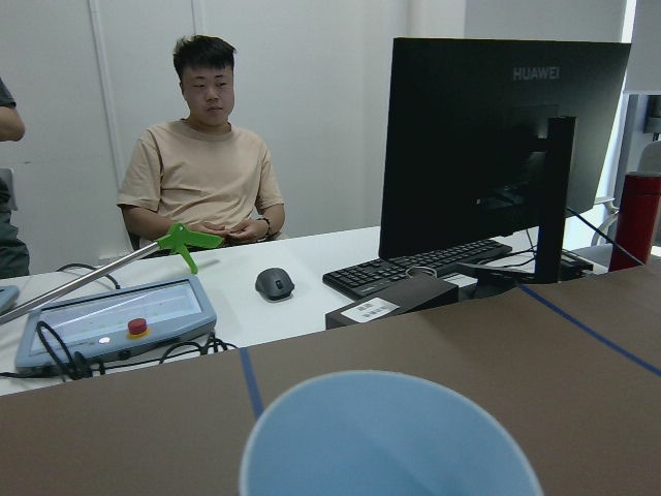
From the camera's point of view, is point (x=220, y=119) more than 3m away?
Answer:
no
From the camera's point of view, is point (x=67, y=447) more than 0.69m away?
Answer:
no
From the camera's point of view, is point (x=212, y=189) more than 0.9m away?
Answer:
yes
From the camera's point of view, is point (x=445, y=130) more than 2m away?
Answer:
no
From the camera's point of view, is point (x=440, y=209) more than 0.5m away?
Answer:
yes
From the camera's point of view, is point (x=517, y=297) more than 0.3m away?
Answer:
yes
